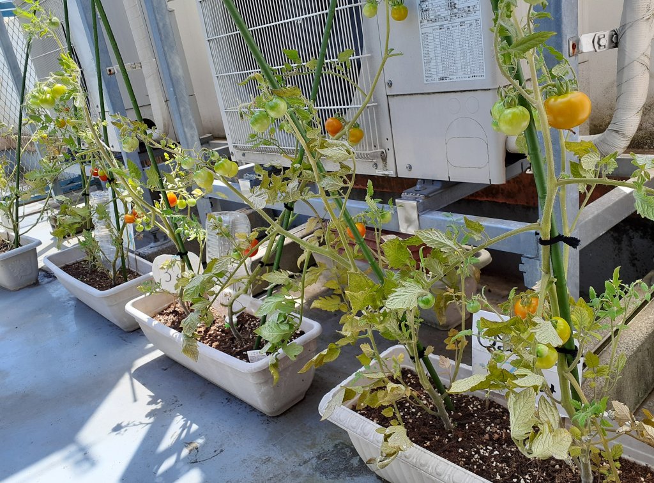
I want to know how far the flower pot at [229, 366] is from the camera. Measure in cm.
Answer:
163.2 cm
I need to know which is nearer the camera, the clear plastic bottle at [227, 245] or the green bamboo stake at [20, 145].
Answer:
The clear plastic bottle
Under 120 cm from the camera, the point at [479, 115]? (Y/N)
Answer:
N
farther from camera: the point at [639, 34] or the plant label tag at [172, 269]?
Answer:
The plant label tag at [172, 269]
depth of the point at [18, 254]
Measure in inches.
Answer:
104.3 in
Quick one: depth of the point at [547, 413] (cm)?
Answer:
108.0 cm
